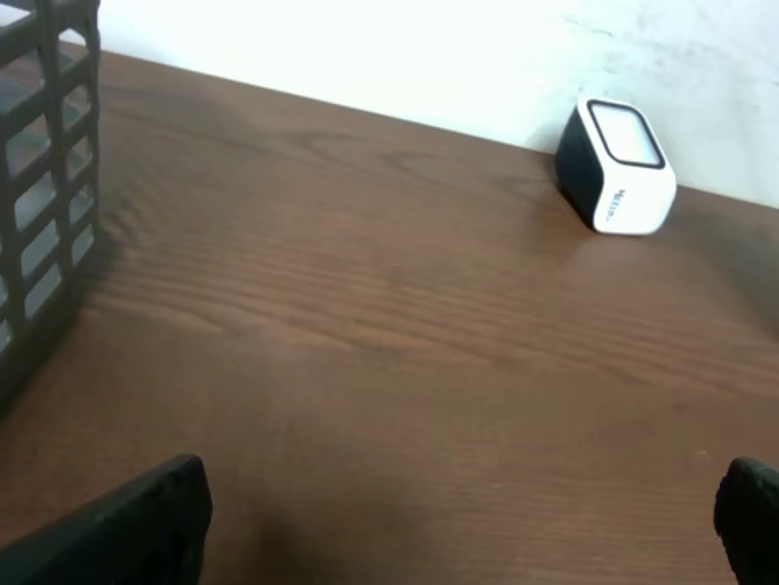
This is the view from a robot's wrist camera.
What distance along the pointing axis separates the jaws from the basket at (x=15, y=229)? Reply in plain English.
4.2in in the pointing direction.
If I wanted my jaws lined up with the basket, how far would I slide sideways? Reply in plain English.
6.1in left or so.
